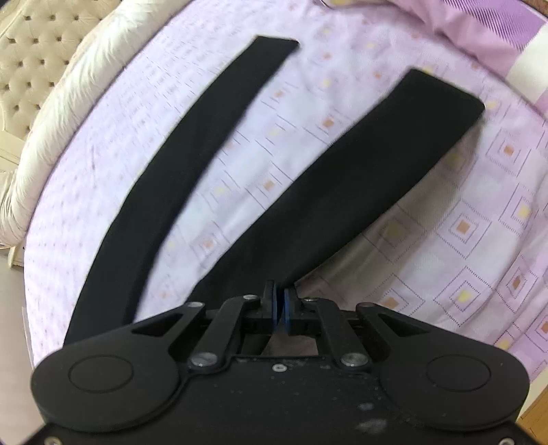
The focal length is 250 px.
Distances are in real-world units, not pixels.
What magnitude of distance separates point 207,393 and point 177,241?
10.27 inches

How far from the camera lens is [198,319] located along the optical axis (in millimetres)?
83

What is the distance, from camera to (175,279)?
0.899 feet

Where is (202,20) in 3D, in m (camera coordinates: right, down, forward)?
(-0.192, -0.526, 0.453)

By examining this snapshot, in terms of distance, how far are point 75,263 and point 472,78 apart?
2.320ft

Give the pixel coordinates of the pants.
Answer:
(343, 192)

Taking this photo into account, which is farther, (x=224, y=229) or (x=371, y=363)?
(x=224, y=229)

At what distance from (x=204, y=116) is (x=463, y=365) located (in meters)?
0.37

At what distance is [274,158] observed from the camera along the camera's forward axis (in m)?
0.26

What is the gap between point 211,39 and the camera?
39.8 centimetres

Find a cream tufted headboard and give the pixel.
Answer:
(31, 62)

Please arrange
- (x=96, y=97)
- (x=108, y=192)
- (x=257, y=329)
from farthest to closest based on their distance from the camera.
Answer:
(x=96, y=97)
(x=108, y=192)
(x=257, y=329)

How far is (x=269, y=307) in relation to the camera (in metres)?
0.10

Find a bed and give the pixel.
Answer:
[462, 240]

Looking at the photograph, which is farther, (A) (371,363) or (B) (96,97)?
(B) (96,97)

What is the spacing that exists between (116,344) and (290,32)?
43.1cm

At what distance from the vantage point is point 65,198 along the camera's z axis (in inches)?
20.03

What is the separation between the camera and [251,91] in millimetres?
295

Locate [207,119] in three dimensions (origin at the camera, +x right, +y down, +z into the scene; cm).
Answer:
(-9.8, -15.2, 31.5)

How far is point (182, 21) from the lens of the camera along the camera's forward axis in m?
0.51
